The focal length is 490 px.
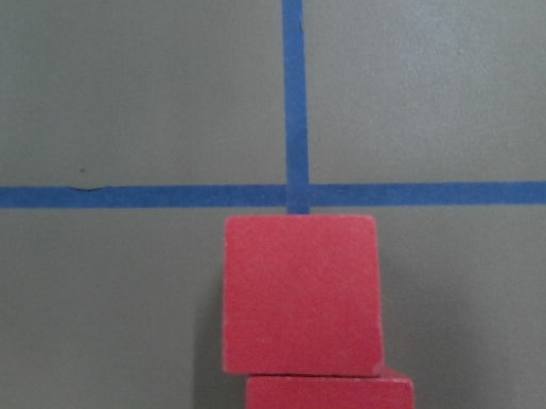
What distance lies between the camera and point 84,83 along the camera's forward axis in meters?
0.232

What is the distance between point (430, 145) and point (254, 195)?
8.0 cm

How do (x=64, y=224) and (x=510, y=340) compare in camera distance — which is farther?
(x=64, y=224)

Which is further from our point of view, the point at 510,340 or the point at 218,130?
the point at 218,130

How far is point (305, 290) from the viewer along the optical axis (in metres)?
0.158

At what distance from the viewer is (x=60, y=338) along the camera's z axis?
20.9cm

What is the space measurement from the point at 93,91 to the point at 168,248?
85 mm

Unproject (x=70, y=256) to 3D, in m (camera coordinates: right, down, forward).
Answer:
(-0.090, 0.023, 0.216)

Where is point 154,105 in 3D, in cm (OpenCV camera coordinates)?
(-5.6, -4.7, 22.8)

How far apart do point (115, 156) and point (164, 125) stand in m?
0.027

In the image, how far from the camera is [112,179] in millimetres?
222

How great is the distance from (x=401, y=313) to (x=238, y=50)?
14.0 cm

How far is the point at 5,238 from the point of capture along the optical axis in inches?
8.64

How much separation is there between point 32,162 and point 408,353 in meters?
0.186

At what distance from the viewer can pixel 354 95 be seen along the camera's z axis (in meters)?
0.223

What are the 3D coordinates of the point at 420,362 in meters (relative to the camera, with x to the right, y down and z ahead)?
(0.059, 0.063, 0.199)

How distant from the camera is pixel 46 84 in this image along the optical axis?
23.4 cm

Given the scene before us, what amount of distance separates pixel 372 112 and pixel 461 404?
125 mm

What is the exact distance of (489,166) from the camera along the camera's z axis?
212 millimetres

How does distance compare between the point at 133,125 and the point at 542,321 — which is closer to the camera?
the point at 542,321

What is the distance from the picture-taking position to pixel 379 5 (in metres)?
0.231
